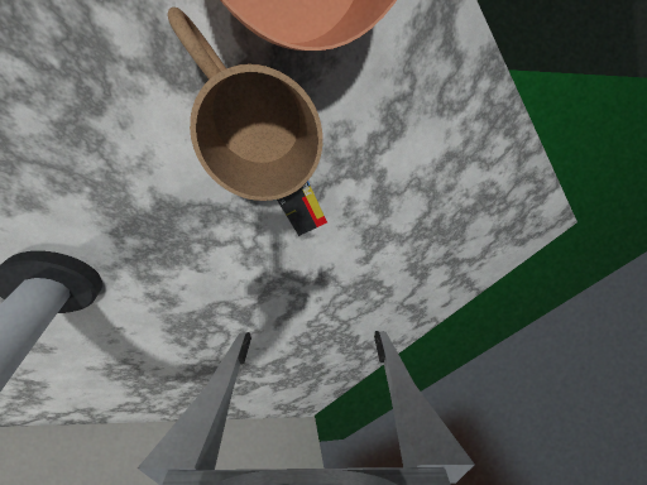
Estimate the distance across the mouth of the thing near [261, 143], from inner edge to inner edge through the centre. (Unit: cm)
8.8 cm.
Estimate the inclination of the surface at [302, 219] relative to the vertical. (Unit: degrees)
90°.
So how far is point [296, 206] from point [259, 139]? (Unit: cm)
8.5 cm.
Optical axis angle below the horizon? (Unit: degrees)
49°.
